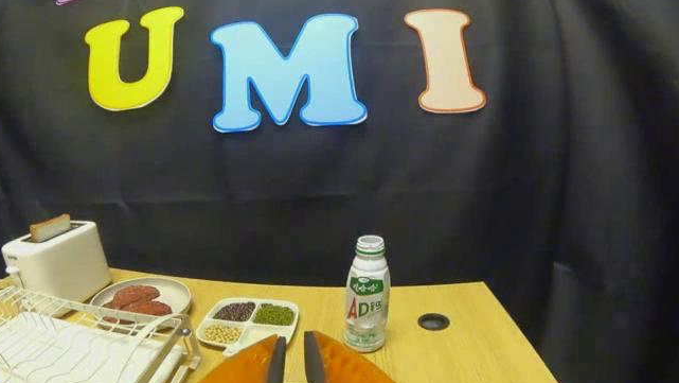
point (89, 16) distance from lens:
66.7 cm.
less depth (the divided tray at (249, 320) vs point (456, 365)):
Point (456, 365).
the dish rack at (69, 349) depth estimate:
35.1 cm.
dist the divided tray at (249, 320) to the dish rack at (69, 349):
30.7 cm.
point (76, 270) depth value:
50.7 cm.
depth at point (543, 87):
71.5 cm.
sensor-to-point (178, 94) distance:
72.5 cm.
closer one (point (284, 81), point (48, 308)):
Point (48, 308).
